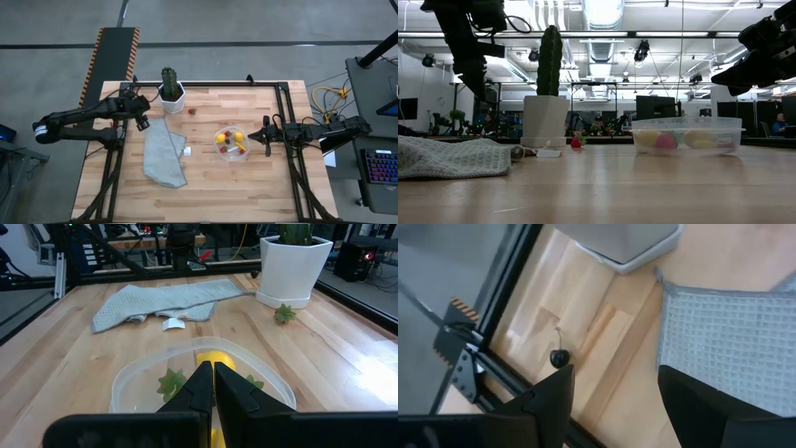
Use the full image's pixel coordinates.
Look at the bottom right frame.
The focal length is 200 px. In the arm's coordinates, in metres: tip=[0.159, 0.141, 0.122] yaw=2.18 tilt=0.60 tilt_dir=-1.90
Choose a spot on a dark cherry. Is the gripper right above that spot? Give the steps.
Dark cherry: at (560, 358)
Spot straight below the gripper: (652, 368)
Offset right in the picture ~ -0.114 m
Offset up in the picture ~ 0.011 m
Picture right, in the arm's axes = (cos(yaw), sin(yaw)) = (cos(2.18), sin(2.18)) = (-0.572, 0.820)
Picture up, in the arm's axes = (-sin(yaw), cos(yaw)) = (-0.820, -0.572)
Move = offset right * picture right + offset up * picture up = -0.114 * (-0.572, 0.820) + 0.011 * (-0.820, -0.572) = (0.056, -0.100) m
Target = tip + move = (0.159, 0.141) + (0.056, -0.100) = (0.215, 0.041) m
Length of the move = sqrt(0.056**2 + (-0.100)**2) = 0.115 m
Lined up (within 0.02 m)? 0.115 >= 0.02, so no
